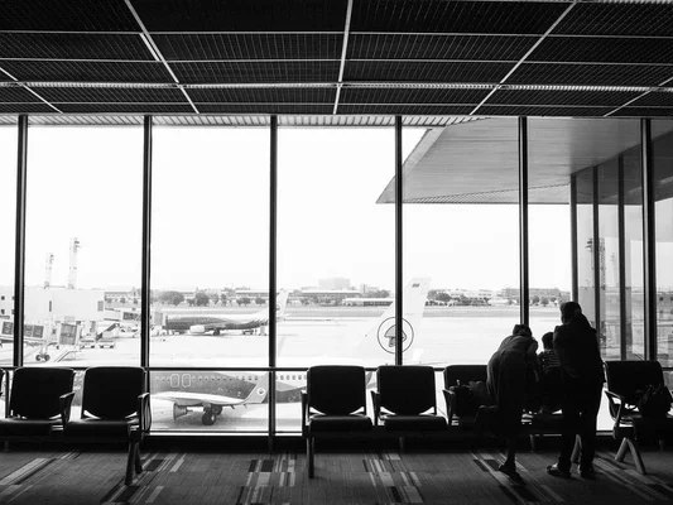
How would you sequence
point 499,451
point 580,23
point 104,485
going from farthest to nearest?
point 499,451
point 104,485
point 580,23

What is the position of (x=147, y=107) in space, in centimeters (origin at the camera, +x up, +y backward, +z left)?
(143, -658, 188)

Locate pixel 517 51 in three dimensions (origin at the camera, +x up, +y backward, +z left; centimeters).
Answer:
(147, -489, -132)

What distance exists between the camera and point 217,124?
24.0 feet

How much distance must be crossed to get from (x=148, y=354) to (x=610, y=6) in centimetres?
544

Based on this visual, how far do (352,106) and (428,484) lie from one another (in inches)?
140

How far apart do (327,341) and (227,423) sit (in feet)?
4.46

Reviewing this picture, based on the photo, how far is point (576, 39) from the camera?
4.66 meters

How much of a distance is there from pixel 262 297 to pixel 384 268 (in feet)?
4.49

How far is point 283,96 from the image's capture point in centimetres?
621

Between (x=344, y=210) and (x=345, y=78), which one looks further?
(x=344, y=210)

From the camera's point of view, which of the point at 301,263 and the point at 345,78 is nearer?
the point at 345,78

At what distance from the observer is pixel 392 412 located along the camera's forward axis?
21.3ft

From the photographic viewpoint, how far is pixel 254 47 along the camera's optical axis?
191 inches

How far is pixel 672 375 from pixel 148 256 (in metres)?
5.90

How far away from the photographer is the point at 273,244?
23.7ft

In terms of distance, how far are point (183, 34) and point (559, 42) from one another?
8.62ft

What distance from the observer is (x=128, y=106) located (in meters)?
6.52

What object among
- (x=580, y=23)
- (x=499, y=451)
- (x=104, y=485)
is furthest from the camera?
(x=499, y=451)

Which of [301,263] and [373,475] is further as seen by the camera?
[301,263]

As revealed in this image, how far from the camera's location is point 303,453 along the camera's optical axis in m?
6.80

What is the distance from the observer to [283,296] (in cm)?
723

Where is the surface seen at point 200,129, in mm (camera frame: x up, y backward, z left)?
(1362, -7354, 1509)
